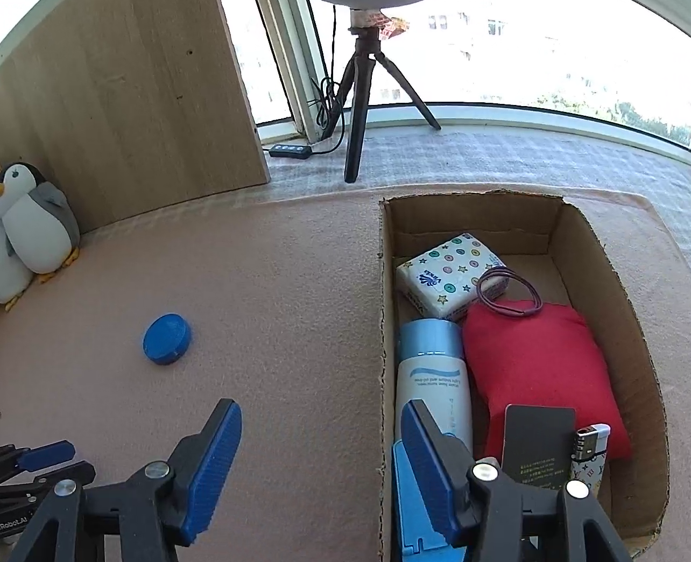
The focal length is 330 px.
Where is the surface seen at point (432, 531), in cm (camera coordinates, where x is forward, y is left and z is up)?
(12.7, -4.7, -12.2)

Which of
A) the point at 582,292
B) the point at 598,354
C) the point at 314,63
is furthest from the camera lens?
the point at 314,63

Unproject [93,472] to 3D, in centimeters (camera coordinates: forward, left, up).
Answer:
(17.2, 19.7, -14.5)

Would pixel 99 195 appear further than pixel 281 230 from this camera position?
Yes

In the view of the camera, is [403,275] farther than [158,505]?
Yes

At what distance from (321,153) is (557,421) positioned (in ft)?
1.406

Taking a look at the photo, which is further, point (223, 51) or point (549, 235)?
point (223, 51)

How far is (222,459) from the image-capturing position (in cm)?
8.5

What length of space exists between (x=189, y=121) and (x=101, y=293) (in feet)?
0.830

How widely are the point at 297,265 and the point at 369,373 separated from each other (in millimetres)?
132

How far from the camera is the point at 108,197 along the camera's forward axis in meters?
0.435

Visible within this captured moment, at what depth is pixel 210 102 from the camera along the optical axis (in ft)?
1.154

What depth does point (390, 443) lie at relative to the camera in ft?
0.484

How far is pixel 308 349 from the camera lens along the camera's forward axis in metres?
0.253

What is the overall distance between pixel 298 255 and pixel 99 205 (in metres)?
0.402

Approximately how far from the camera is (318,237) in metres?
0.335

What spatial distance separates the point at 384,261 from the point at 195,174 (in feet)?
1.114

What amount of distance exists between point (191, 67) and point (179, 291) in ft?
0.924

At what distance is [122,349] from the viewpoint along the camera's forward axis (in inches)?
11.10

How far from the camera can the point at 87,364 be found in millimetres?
276

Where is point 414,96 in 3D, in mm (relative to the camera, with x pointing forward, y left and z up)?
(408, -100, 261)

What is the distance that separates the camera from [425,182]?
37.4 centimetres

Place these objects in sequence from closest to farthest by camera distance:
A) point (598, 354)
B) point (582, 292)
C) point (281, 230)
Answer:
1. point (598, 354)
2. point (582, 292)
3. point (281, 230)
